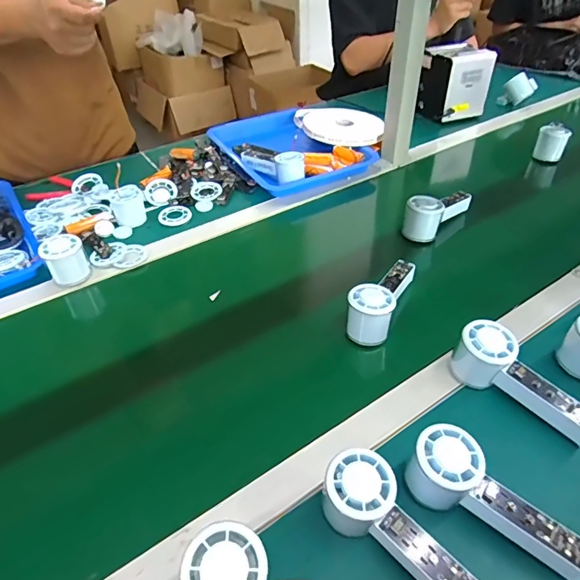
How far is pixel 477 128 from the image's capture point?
1.12m

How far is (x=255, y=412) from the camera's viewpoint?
51.82 inches

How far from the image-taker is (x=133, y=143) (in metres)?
1.10

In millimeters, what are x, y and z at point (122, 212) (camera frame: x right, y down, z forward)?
(-293, -136, 774)

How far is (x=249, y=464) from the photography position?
4.246ft

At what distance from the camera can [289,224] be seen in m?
1.08

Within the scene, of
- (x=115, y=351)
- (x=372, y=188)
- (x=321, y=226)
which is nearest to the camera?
(x=372, y=188)

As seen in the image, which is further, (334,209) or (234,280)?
(234,280)

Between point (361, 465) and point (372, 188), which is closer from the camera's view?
point (361, 465)

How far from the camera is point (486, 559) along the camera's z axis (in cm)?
37.3

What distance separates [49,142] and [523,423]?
3.194ft

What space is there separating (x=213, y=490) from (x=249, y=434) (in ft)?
0.59

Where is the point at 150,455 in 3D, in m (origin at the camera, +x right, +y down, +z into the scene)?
(-0.382, 0.451, 1.205)

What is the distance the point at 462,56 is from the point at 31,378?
4.280 ft

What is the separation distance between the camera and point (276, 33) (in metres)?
2.42

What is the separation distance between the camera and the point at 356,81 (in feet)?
4.31

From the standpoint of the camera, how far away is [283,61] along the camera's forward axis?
8.052 ft

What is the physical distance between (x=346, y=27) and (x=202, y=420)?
1.21 meters

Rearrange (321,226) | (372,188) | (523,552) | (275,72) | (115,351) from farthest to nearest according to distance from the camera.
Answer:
(275,72)
(115,351)
(321,226)
(372,188)
(523,552)

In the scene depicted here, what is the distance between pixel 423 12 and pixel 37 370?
3.931 ft

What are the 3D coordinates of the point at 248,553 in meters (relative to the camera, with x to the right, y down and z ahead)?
(-0.029, 0.184, 0.309)

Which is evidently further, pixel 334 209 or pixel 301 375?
pixel 301 375

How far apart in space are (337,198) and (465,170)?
440 millimetres
